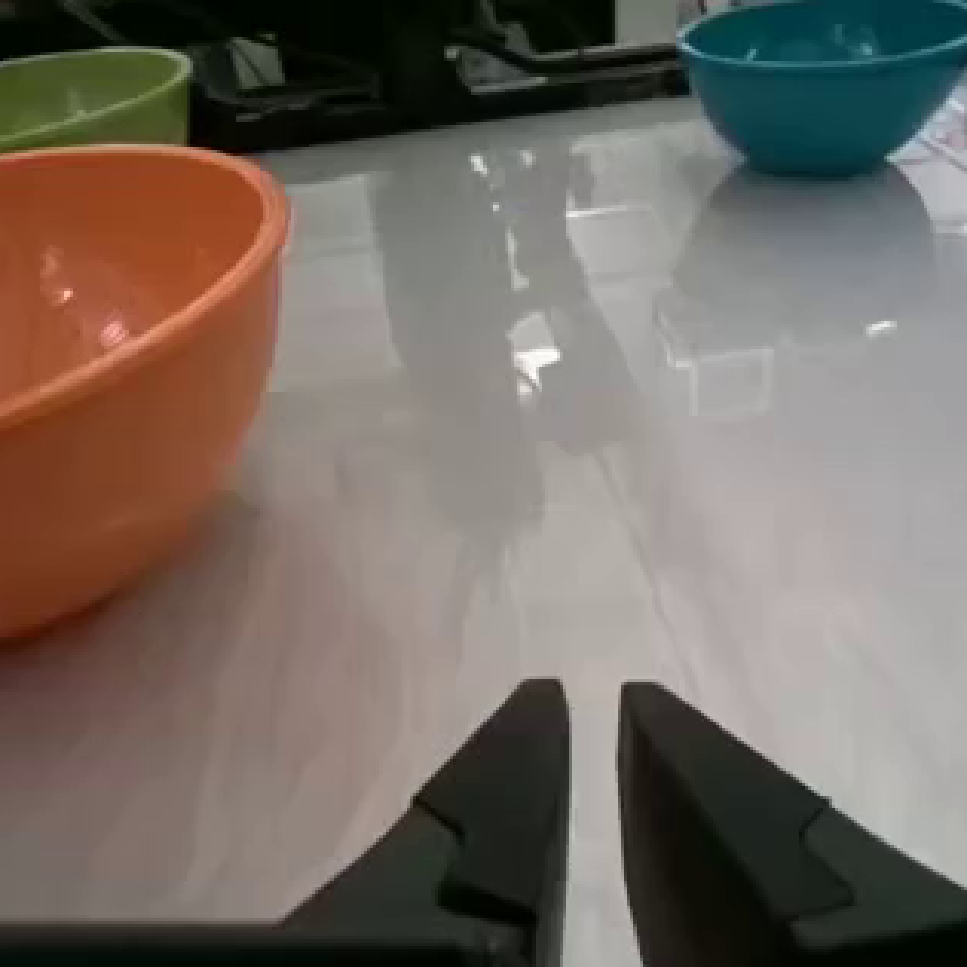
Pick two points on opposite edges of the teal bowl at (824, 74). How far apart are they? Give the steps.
True size: about 13.4 cm
Edges: (693, 88), (953, 88)
Size in the image = 953 - 693 = 260 px
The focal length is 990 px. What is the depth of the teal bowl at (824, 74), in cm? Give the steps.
Depth = focal length * true size / size in the image = 990 * 13.4 / 260 = 51.0 cm
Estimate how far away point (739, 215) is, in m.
0.515
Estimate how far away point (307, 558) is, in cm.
31.5
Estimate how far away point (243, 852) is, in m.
0.229
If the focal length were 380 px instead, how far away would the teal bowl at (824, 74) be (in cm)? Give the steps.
Depth = focal length * true size / size in the image = 380 * 13.4 / 260 = 19.6 cm
